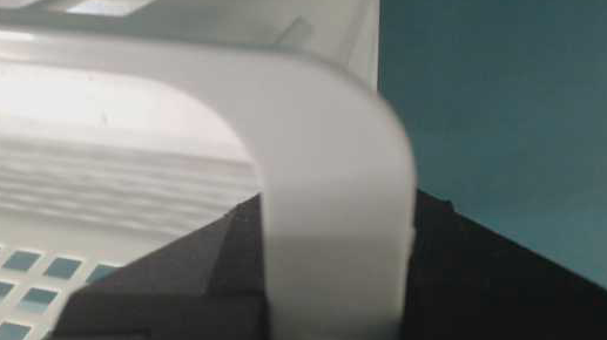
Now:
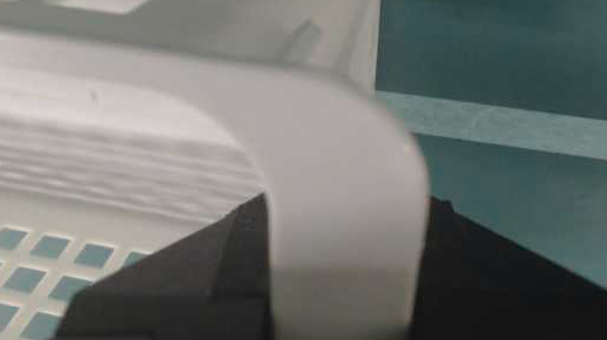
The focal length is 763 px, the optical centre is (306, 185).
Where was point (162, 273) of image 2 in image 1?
on the gripper
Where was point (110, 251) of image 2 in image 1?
out of view
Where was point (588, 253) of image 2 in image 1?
out of view
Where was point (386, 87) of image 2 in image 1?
out of view
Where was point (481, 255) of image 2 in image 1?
on the gripper
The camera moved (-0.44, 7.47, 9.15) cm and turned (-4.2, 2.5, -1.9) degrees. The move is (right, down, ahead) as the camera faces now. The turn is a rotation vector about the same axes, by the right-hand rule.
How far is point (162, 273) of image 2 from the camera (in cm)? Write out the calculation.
Match in image 1: it moves with the camera, so can't triangulate
Depth ≈ 10.1 cm
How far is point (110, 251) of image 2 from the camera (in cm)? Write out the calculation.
Match in image 1: out of view, so can't triangulate
Depth ≈ 24.3 cm
